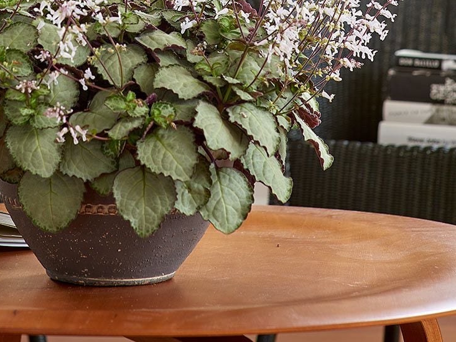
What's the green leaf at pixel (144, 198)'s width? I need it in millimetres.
71

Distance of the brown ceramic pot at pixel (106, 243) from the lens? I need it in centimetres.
159.3

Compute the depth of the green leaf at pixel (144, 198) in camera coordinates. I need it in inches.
59.6

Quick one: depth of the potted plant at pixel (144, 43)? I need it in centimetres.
157.9

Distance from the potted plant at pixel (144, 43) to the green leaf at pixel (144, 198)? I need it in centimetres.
17.9

